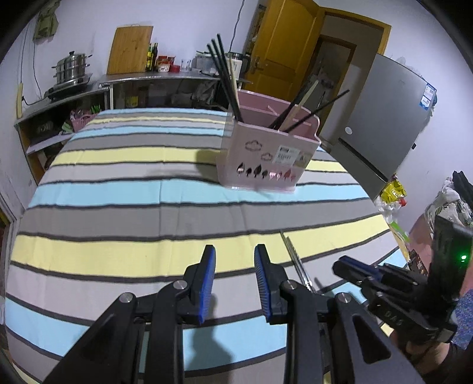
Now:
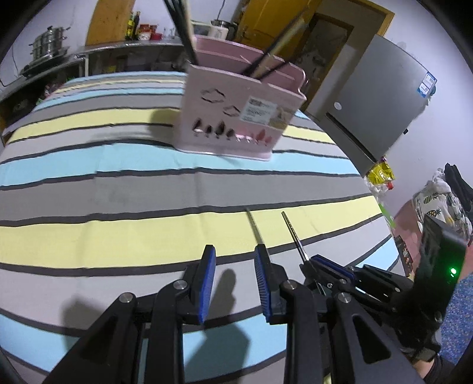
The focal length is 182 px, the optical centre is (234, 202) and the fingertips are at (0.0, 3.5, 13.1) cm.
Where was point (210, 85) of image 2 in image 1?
[251, 138]
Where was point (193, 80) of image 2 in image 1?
[238, 134]
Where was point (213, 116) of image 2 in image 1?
[253, 161]
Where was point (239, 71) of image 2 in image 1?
[271, 125]
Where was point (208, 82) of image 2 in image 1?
[250, 136]
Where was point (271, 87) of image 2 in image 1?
[295, 137]
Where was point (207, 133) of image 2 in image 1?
[247, 174]
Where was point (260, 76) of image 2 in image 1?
[288, 129]
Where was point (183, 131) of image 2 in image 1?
[228, 172]
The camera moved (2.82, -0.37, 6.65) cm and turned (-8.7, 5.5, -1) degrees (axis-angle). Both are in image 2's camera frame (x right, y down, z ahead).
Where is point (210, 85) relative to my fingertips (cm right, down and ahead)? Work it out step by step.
Match in image 1: (251, 138)
Lens distortion: too large to triangulate
Depth by eye ~ 15.6 cm
Right of the camera ~ -2.4 cm
Down from the camera ~ -11.9 cm
Offset = (right, down, depth) - fingertips = (-2.4, -11.9, 15.6) - (0.0, 3.5, 13.1) = (-2.4, -15.4, 2.5) cm
Between the fingers? no
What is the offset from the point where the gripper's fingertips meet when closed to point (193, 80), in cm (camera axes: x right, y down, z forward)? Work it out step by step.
Match in image 1: (238, 134)
Lens distortion: too large to triangulate
Depth by eye ~ 14.8 cm
Right of the camera ~ -4.1 cm
Down from the camera ~ -12.2 cm
Offset = (right, down, depth) - fingertips = (-4.1, -12.2, 14.8) - (0.0, 3.5, 13.1) = (-4.1, -15.7, 1.7) cm
Between the fingers? no
